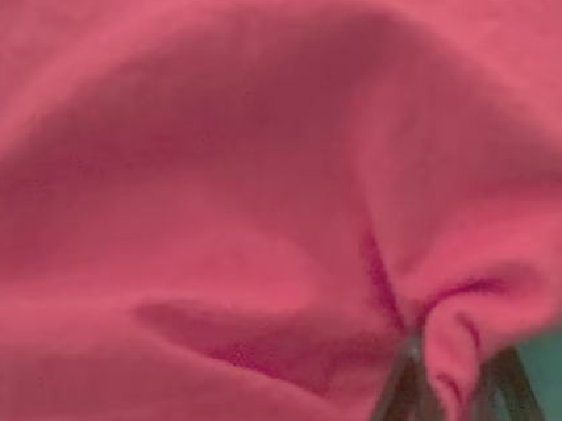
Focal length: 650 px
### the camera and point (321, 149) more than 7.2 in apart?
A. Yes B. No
B. No

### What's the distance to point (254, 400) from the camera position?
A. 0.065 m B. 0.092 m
B. 0.092 m

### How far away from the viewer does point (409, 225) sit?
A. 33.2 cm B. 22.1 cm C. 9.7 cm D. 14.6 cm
C. 9.7 cm

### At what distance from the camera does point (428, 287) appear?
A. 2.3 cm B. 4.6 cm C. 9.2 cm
C. 9.2 cm

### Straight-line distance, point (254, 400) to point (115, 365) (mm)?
20 mm

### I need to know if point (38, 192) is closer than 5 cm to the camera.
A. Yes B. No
B. No

